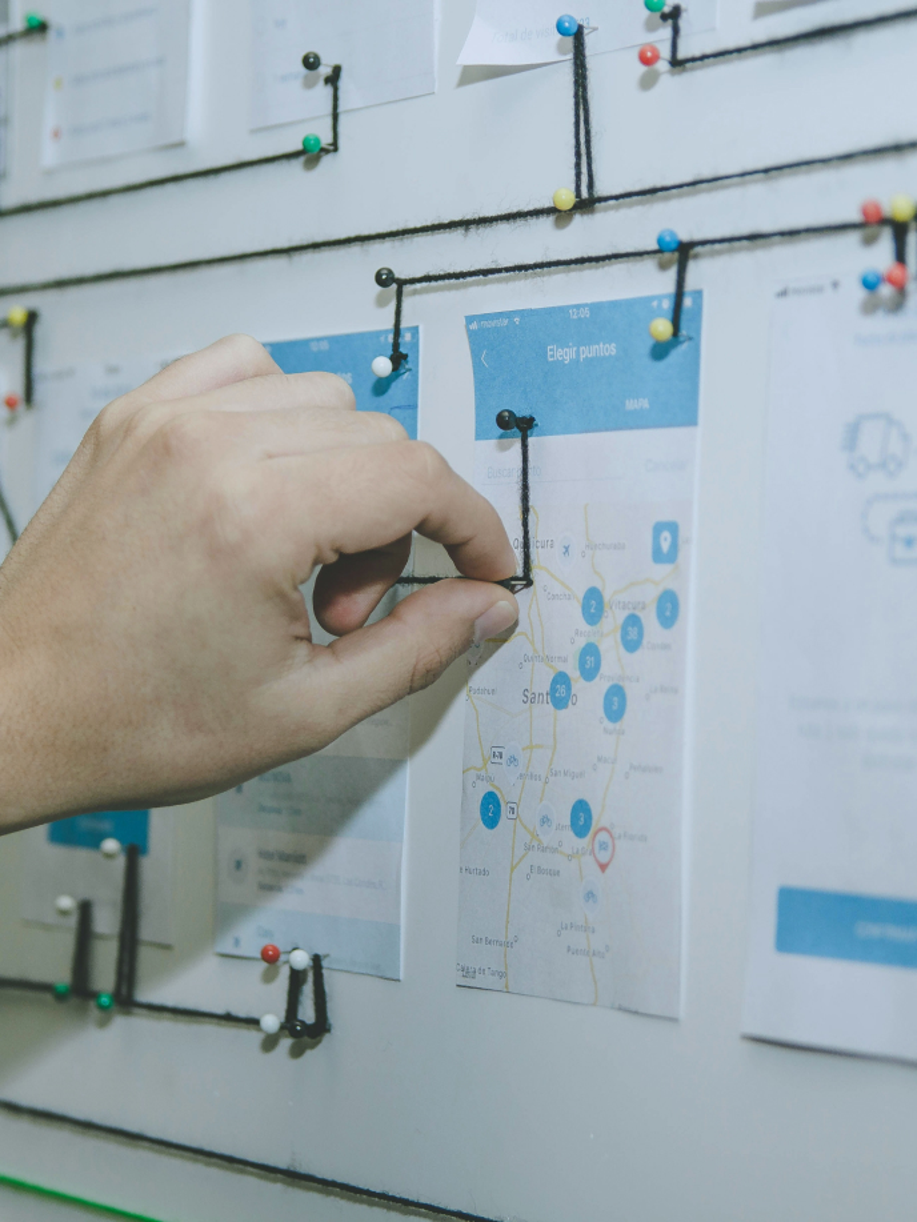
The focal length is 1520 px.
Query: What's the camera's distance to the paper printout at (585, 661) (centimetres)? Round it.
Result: Depth: 42 cm.
